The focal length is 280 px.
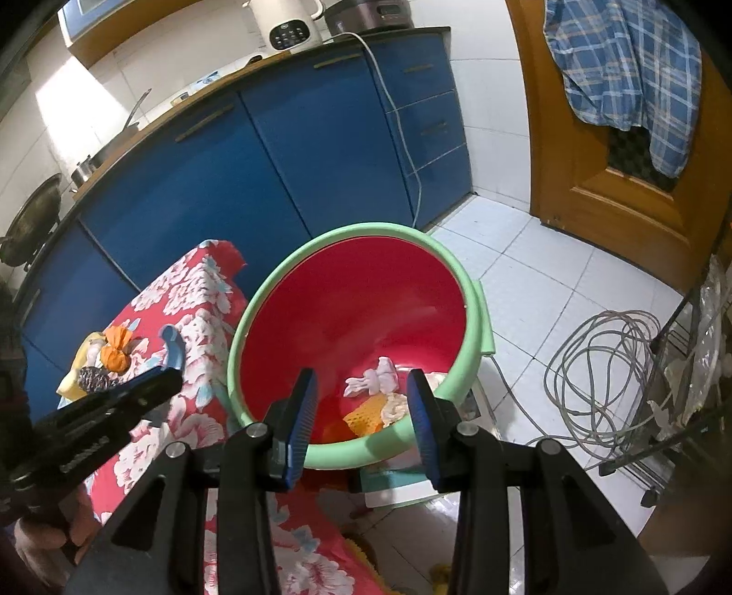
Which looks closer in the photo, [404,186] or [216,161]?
[216,161]

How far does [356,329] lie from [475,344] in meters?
0.252

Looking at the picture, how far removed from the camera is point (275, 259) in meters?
0.760

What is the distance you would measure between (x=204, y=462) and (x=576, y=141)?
1023mm

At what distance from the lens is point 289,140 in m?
0.618

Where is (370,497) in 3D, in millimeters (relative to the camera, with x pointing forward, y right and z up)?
(340, 8, -292)

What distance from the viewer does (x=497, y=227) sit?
102.4 centimetres

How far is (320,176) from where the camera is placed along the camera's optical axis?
2.373 feet

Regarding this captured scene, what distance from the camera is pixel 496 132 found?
0.874 metres

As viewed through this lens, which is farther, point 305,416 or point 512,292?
point 512,292

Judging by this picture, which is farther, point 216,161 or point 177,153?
point 216,161

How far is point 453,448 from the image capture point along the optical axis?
71 millimetres

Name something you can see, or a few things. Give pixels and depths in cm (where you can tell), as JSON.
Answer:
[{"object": "coiled grey cable", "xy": [600, 367]}, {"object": "basin", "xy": [475, 330], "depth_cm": 19.3}, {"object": "tablecloth", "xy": [191, 298], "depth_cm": 32.5}]

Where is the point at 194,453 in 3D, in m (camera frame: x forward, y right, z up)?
(0.066, -0.054, -0.048)

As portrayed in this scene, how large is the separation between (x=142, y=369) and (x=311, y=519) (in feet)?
0.884

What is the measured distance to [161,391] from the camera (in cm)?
13.8

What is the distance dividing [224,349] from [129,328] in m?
0.255

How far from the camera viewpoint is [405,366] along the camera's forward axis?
1.468ft
